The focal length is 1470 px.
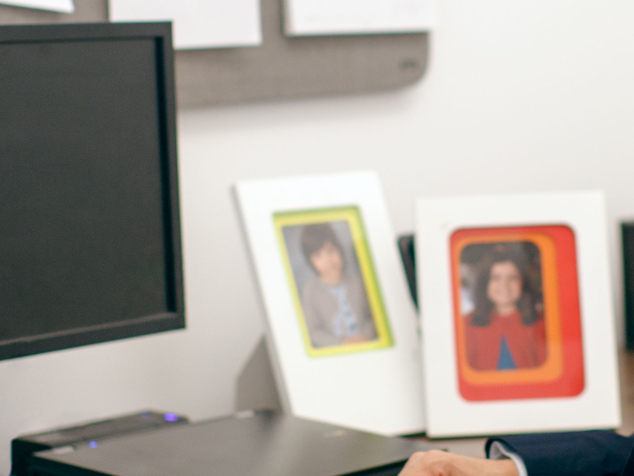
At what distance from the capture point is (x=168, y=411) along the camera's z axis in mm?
1960

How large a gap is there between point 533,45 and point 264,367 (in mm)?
714

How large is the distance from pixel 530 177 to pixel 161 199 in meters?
0.85

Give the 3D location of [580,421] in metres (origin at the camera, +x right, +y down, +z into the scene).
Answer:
(0.34, 0.24, 1.89)

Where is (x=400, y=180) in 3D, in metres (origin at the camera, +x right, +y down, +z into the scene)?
(0.12, -0.09, 2.20)

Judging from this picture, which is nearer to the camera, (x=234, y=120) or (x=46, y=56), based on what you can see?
(x=46, y=56)

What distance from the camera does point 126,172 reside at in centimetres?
167

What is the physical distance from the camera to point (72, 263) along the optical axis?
1627 mm

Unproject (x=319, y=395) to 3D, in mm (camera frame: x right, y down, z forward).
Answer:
(3, 199, 1879)

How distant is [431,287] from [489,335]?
0.10 meters

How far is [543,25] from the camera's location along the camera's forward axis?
7.76ft

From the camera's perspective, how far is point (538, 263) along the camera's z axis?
197 centimetres

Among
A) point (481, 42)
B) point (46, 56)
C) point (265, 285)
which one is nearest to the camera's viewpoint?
point (46, 56)

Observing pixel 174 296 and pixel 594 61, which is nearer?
pixel 174 296

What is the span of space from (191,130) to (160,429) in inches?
16.7

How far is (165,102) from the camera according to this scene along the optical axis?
170 centimetres

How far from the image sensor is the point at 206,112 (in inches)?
76.9

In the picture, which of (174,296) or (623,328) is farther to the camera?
(623,328)

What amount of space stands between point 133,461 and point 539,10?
113 cm

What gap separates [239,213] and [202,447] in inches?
14.5

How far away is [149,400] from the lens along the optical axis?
195 cm

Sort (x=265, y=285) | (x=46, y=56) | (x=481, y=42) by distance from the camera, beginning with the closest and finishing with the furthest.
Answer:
(x=46, y=56), (x=265, y=285), (x=481, y=42)

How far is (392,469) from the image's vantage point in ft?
5.13
